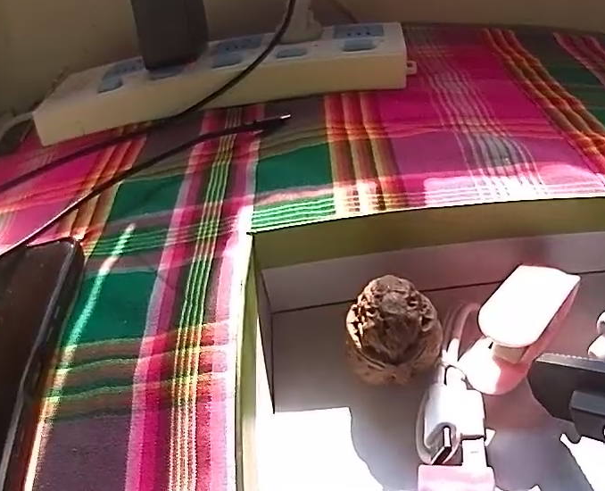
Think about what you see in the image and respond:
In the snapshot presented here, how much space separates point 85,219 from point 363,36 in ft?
0.679

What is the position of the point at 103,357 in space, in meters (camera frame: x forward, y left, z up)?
(0.189, 0.074, -0.036)

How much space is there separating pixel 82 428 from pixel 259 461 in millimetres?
77

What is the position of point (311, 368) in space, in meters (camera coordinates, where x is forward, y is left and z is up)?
(0.167, -0.003, -0.037)

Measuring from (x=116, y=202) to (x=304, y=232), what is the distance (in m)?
0.145

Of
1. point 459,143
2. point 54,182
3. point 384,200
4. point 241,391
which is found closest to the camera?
point 241,391

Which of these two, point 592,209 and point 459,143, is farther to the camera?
point 459,143

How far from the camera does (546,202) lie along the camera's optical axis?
0.164 meters

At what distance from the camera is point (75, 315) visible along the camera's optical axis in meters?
0.210

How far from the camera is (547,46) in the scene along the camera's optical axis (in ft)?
1.312

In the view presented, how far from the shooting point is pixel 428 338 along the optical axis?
143mm

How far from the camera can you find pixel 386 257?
176mm

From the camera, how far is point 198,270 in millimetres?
217

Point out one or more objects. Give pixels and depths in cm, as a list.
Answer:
- box (416,244): 17.3 cm

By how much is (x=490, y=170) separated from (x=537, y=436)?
145mm

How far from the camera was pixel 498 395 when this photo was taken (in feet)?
0.484

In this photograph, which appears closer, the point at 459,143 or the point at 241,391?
the point at 241,391

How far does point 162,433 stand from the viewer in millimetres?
161
